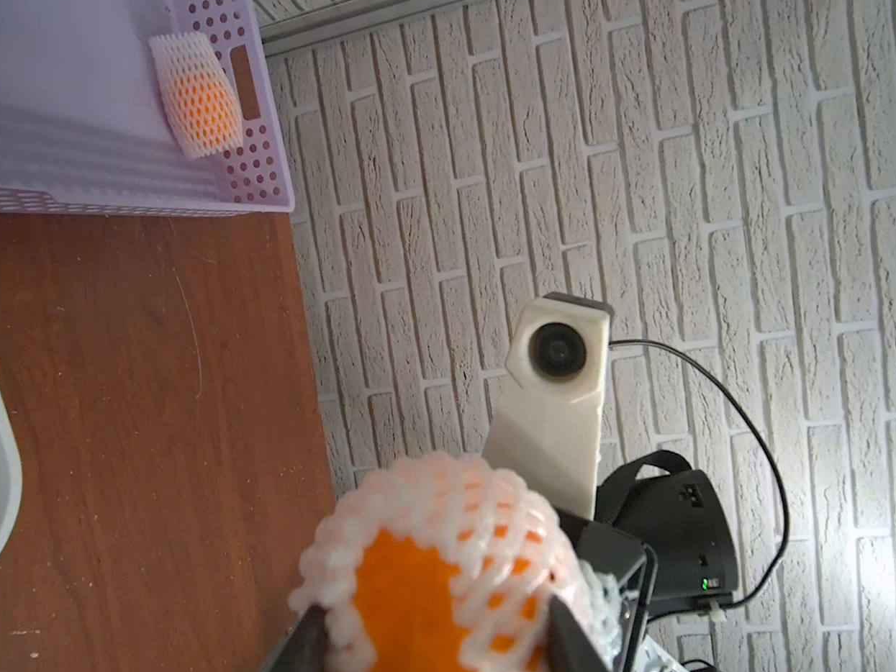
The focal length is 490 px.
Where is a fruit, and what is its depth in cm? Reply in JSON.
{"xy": [402, 643], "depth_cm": 7.9}
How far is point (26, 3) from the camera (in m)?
0.334
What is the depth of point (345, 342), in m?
0.744
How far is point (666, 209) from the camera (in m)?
0.640
